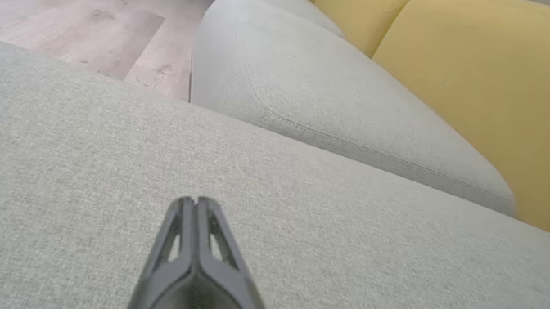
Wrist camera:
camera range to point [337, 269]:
25.7 centimeters
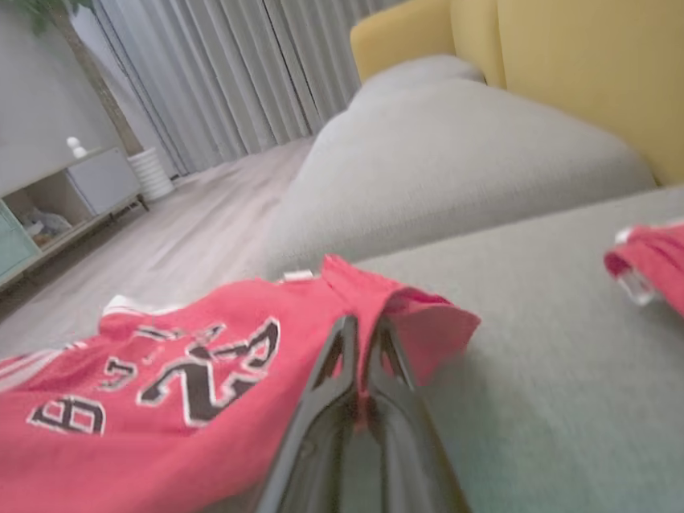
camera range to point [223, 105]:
359.2 centimeters
